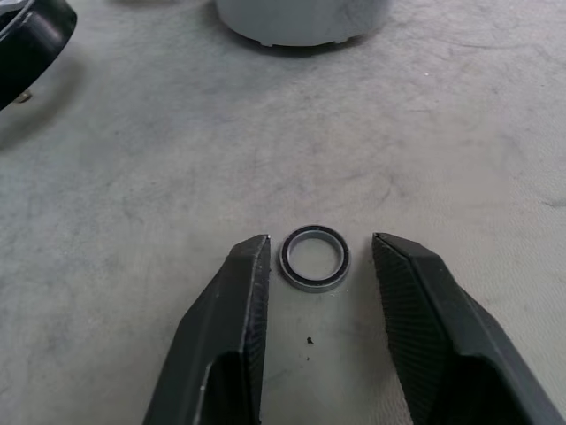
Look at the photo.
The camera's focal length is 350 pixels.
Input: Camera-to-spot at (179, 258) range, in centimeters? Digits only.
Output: 10
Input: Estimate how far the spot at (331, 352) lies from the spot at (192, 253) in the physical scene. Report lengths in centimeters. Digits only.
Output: 5
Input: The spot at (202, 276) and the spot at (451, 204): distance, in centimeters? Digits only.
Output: 8
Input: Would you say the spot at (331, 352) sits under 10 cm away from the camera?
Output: yes
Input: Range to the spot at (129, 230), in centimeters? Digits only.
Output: 11
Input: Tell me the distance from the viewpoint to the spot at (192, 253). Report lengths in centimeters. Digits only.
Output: 10
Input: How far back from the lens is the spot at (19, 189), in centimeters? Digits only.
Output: 12
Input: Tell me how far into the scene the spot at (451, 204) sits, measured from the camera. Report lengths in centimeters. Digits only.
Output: 11
